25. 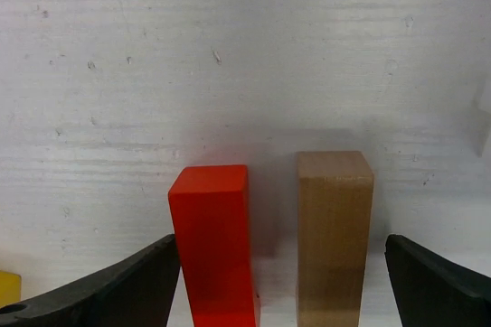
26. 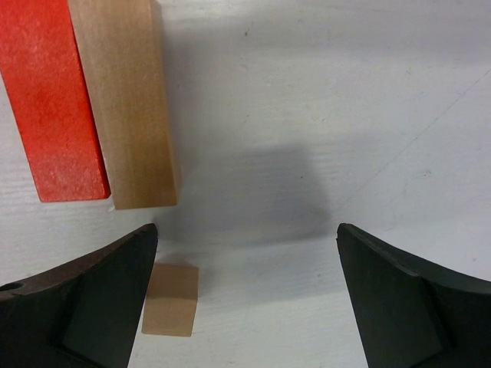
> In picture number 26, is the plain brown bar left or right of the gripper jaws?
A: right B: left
B
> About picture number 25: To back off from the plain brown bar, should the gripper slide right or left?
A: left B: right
A
